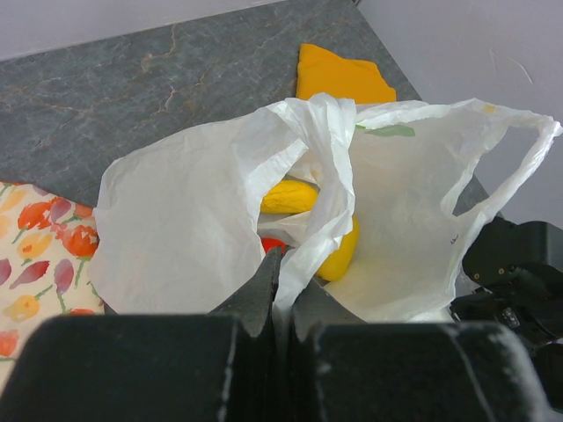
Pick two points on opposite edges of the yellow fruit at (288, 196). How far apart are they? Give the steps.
Physical span: about 4.6 cm
Edge pixels: (288, 180), (288, 213)
Apparent span = 213 - 180 = 33 px
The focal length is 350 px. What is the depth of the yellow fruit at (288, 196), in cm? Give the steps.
Distance from the camera = focal length * physical span / apparent span = 350 * 4.6 / 33 = 48.8 cm
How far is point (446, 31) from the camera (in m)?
0.681
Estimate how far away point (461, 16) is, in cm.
64.9
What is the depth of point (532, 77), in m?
0.612
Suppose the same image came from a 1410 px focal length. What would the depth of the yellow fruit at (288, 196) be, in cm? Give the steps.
Distance from the camera = focal length * physical span / apparent span = 1410 * 4.6 / 33 = 196.5 cm
